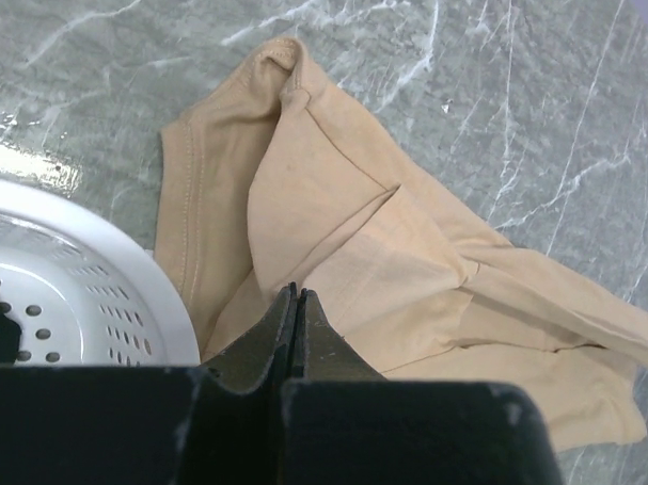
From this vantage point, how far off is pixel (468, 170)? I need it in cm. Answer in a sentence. The distance from the camera to pixel (468, 170) is 37.4 centimetres.
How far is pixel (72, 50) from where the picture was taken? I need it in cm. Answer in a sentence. From the lens, pixel (72, 50) is about 20.3 centimetres away.
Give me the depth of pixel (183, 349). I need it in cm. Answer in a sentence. Pixel (183, 349) is at a depth of 15.3 centimetres.
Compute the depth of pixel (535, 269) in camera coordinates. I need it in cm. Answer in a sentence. The distance between the lens and pixel (535, 269) is 39.7 centimetres.
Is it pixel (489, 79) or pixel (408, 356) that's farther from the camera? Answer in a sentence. Ranking pixel (489, 79) and pixel (408, 356) by depth, the farther comes out as pixel (489, 79).
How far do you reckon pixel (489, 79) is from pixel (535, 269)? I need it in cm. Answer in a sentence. The straight-line distance between pixel (489, 79) and pixel (535, 269) is 18.3 centimetres.
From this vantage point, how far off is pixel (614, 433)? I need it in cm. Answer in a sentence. The range from the camera to pixel (614, 433) is 52.2 centimetres.
